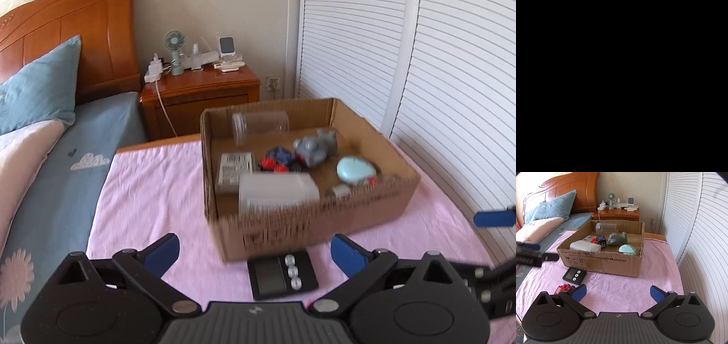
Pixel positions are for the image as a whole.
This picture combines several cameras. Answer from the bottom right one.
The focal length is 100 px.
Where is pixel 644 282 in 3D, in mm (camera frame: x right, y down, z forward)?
(70, 54, 262)

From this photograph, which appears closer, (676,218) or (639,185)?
(676,218)

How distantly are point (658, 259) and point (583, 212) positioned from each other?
111.8 cm

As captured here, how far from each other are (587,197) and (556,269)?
103.2 centimetres

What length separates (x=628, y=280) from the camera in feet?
0.881

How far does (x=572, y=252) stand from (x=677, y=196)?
0.934m

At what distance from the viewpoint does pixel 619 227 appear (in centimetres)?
42.7

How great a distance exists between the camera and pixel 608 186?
97.3 cm

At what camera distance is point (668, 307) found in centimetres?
6.6

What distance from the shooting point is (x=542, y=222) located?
2.289 feet

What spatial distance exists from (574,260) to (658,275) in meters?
0.252

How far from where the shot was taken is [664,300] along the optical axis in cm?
7.2

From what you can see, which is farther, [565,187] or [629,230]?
[565,187]

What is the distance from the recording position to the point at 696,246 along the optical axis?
0.393 meters

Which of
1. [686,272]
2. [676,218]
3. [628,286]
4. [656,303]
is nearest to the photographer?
[656,303]

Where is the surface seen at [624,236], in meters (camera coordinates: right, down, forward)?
(0.018, -0.092, 0.332)

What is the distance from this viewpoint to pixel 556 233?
0.700 m

